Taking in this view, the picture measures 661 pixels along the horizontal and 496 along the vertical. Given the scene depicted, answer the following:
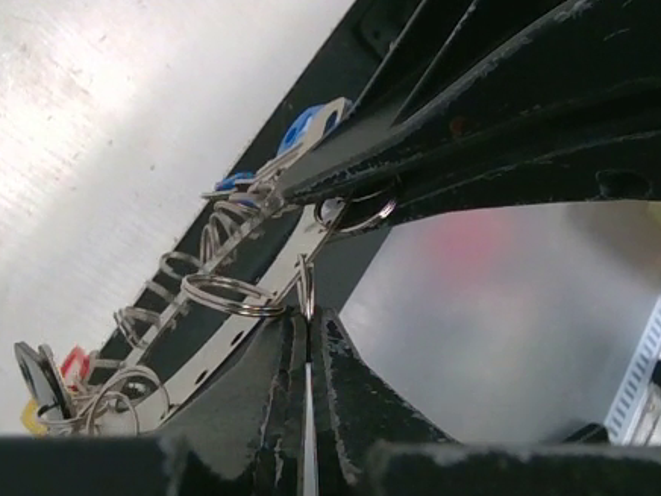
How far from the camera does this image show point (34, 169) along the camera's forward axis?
1.187 ft

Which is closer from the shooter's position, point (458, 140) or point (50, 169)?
point (458, 140)

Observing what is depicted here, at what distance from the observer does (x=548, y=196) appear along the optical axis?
14.4 cm

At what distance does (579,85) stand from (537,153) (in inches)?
0.71

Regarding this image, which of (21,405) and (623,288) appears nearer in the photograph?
(21,405)

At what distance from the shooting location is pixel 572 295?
2.063 feet

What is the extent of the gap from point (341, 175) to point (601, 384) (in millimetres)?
585

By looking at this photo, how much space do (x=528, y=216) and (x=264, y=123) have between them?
0.894 feet

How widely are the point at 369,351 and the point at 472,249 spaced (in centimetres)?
13.1

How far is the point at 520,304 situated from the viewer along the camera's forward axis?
0.590 m

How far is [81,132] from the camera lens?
1.231 feet

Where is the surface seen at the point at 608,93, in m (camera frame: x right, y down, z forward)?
(0.051, -0.028, 0.121)

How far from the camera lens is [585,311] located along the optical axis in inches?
25.25

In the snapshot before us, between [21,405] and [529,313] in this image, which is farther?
[529,313]

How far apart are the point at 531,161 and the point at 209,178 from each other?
1.009ft

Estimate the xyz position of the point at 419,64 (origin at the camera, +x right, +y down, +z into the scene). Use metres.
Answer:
(0.023, -0.048, 0.172)

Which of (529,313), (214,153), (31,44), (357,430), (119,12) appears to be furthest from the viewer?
(529,313)

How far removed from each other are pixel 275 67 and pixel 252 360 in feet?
1.197

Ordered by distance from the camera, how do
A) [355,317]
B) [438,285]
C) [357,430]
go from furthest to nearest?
1. [438,285]
2. [355,317]
3. [357,430]

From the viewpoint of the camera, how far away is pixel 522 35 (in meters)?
0.124

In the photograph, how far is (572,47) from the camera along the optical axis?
0.118 m

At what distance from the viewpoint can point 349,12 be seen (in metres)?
0.474

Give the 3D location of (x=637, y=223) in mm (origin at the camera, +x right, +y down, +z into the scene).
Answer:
(316, -25, 682)
